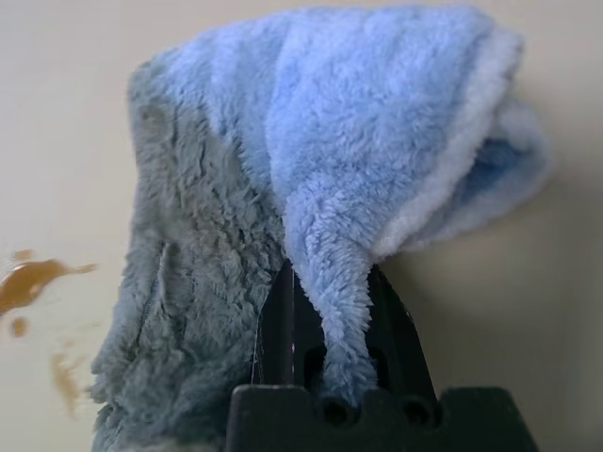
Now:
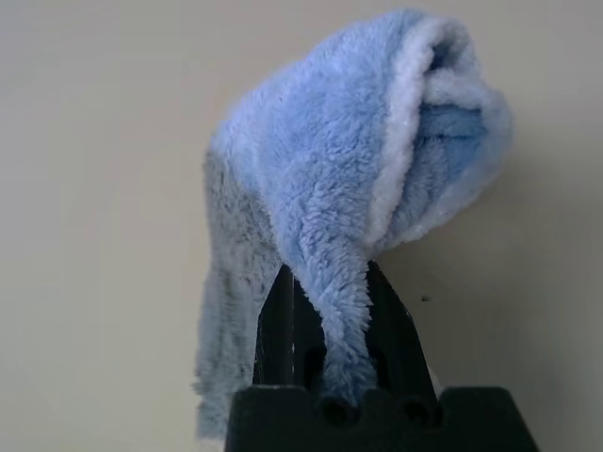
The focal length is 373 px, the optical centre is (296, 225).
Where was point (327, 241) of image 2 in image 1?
moved
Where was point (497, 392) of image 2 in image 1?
on the gripper
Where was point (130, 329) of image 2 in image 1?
hidden
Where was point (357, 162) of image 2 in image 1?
moved
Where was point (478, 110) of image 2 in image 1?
moved
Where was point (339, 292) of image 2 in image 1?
moved
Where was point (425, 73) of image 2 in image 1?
moved
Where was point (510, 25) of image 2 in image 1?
out of view
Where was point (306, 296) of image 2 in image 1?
on the gripper
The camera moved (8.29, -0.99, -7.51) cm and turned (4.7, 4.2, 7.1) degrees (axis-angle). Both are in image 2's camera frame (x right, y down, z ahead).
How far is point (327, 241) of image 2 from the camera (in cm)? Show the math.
Match in image 1: it moved, so can't triangulate
Depth by eye ≈ 8.8 cm
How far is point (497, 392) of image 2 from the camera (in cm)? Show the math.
Match in image 1: it moves with the camera, so can't triangulate
Depth by eye ≈ 6.2 cm
